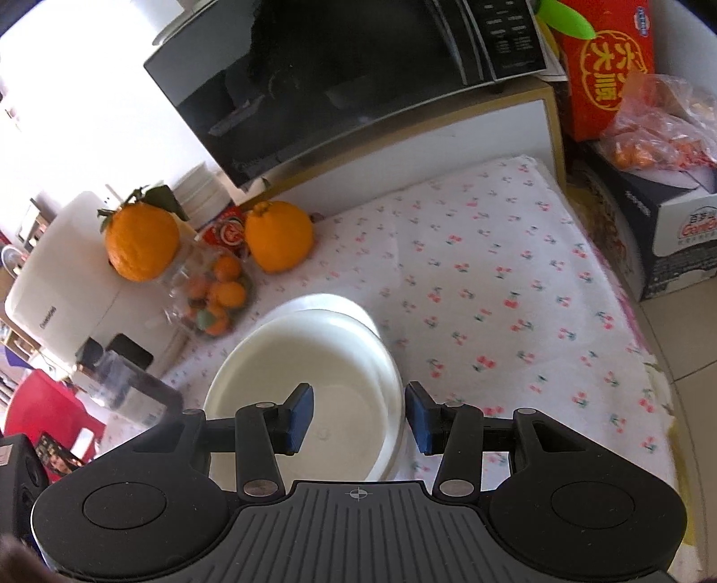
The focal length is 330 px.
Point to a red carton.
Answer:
(605,67)

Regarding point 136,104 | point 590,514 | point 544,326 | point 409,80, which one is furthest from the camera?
point 136,104

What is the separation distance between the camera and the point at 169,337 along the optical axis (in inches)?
17.80

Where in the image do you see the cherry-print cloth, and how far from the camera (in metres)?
[493,278], 0.304 metres

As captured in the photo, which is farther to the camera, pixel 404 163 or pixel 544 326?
pixel 404 163

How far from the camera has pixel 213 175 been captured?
0.440 metres

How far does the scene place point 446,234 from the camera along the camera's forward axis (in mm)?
369

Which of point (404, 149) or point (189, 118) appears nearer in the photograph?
point (189, 118)

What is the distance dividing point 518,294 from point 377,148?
28.9 cm

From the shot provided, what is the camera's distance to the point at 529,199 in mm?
337

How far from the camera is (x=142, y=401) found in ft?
1.128

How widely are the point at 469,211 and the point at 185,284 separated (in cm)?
37.3

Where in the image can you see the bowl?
(345, 403)

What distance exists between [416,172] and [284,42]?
10.36 inches

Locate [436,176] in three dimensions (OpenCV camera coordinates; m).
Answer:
(0.113, -0.197, 0.459)

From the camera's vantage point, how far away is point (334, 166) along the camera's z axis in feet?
1.504

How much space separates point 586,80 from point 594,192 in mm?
238

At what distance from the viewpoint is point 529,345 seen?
0.248m

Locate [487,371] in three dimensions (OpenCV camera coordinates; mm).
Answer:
(103, 50, 253)

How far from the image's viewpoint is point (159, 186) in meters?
0.346
